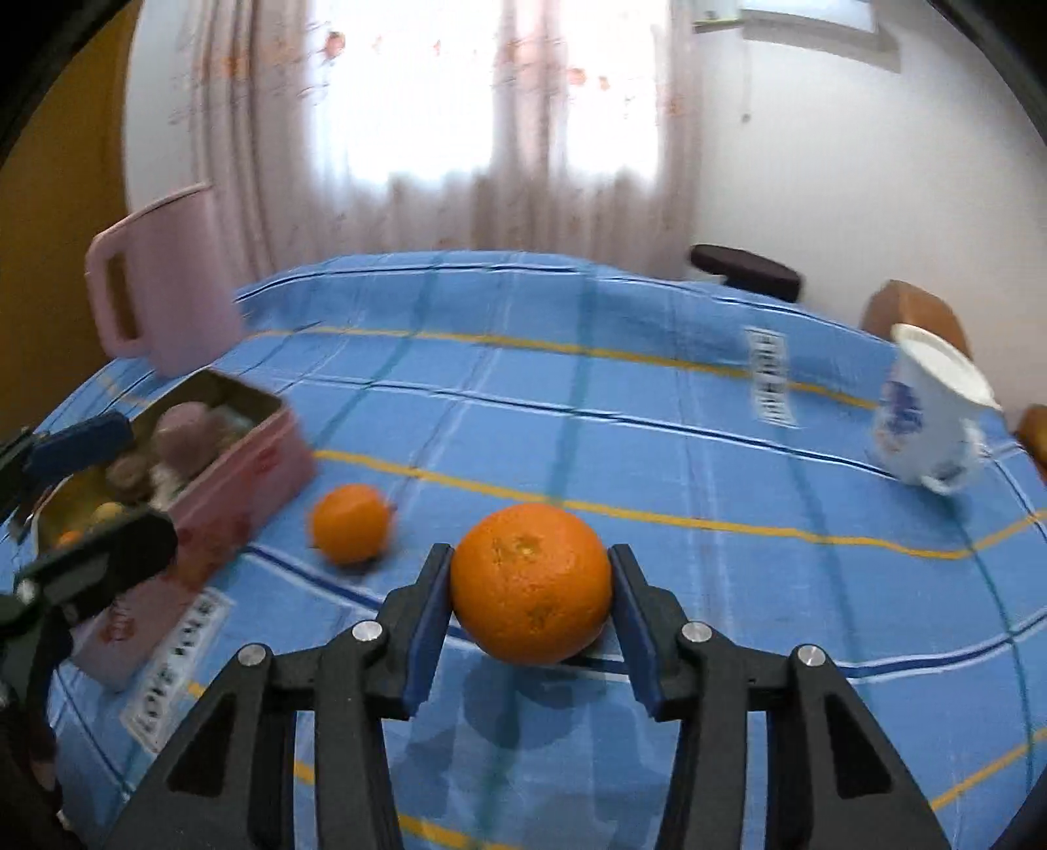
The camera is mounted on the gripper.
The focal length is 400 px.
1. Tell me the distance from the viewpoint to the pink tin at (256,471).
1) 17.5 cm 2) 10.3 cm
1
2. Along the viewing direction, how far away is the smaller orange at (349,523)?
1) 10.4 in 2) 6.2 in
2
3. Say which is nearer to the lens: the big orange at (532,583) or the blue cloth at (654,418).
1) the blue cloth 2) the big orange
2
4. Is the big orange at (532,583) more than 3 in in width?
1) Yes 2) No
2
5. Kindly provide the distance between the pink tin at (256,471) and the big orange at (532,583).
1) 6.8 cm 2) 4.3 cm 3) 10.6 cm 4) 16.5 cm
4
